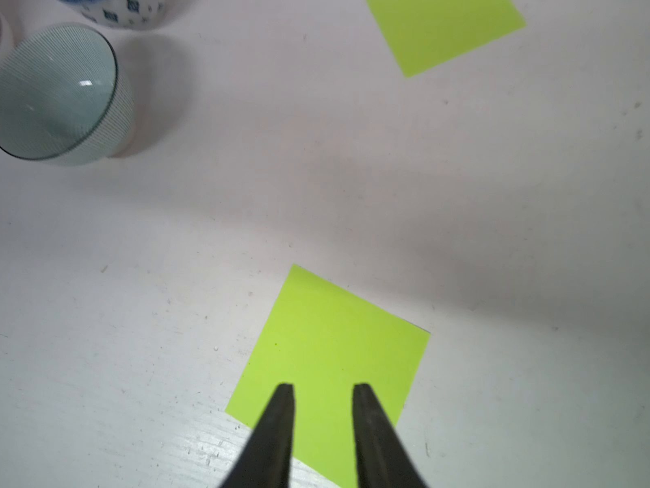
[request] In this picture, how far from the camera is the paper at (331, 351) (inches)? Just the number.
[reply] 8.3
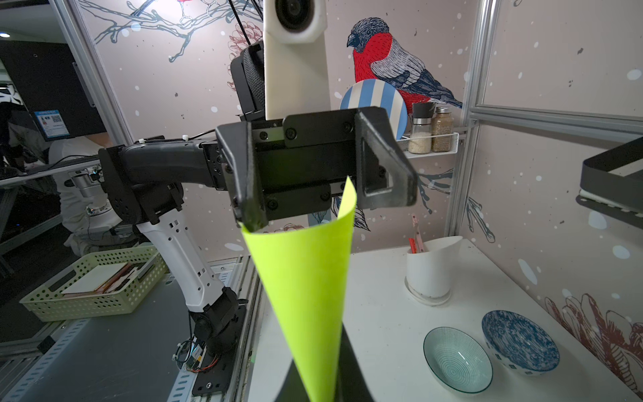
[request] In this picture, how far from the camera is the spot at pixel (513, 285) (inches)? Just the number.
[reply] 24.3
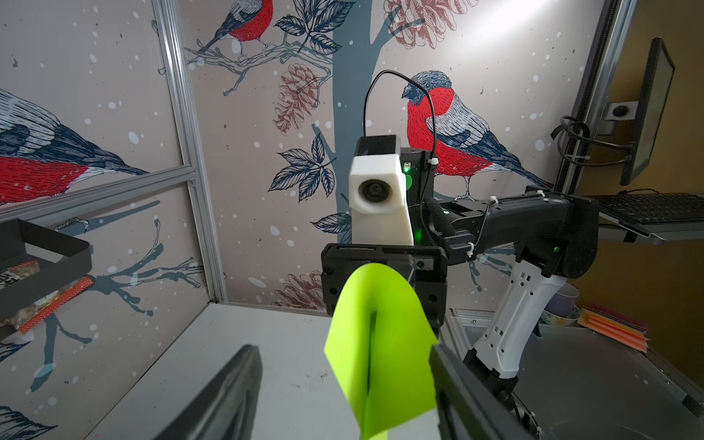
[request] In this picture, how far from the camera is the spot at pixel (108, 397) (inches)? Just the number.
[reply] 21.2
